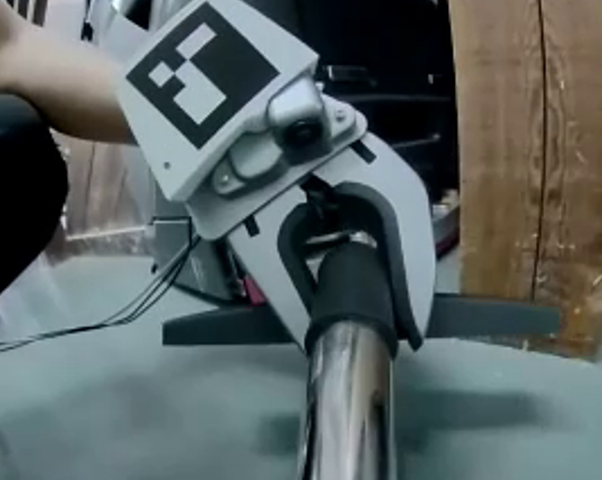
**Question:** Do you think the spot at pixel column 165, row 230 or the spot at pixel column 452, row 454 is closer to the camera?
**Answer:** I'd say the spot at pixel column 452, row 454.

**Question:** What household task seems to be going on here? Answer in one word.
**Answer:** Vacuuming

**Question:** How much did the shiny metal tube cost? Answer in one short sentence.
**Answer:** I can't tell the tube's price from the photo.

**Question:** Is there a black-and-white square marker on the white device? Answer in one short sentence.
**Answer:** Yes, a black-and-white square marker is on the white device.

**Question:** How far away from the viewer does the spot at pixel column 481, row 361 sit?
**Answer:** Roughly 30.2 centimetres from the viewpoint.

**Question:** If you measured from the camera, would the spot at pixel column 521, row 370 or the spot at pixel column 183, row 107 be closer?
**Answer:** the spot at pixel column 183, row 107

**Question:** How far is the floor nozzle at column 490, row 318 from me, looking through this camera?
**Answer:** Roughly 17.5 centimetres from the viewpoint.

